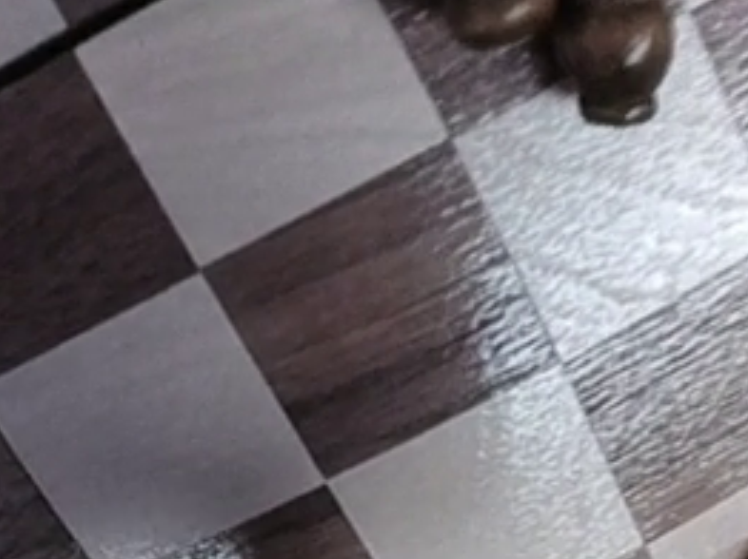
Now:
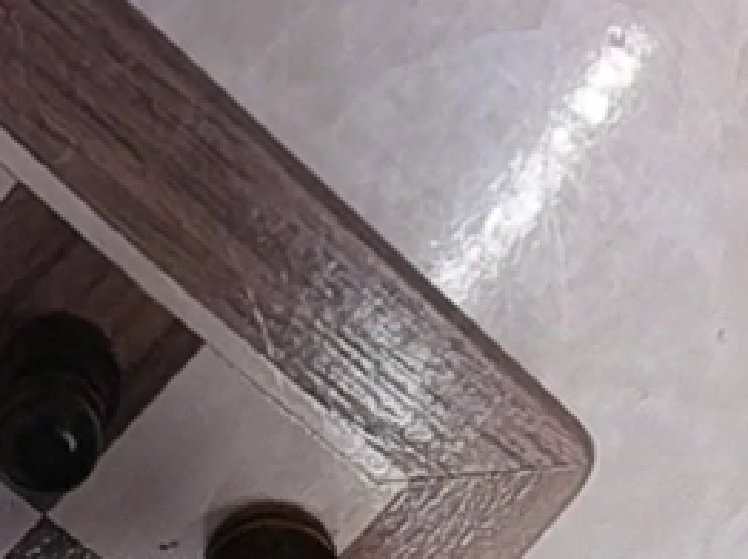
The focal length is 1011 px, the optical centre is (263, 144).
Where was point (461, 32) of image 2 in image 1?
out of view
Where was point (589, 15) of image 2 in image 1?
out of view
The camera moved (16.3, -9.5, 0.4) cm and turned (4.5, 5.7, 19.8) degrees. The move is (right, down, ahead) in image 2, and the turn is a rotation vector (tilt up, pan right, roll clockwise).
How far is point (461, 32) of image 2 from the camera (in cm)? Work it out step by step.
Match in image 1: out of view, so can't triangulate
Depth ≈ 14.9 cm
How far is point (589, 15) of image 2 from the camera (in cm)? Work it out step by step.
Match in image 1: out of view, so can't triangulate
Depth ≈ 15.1 cm
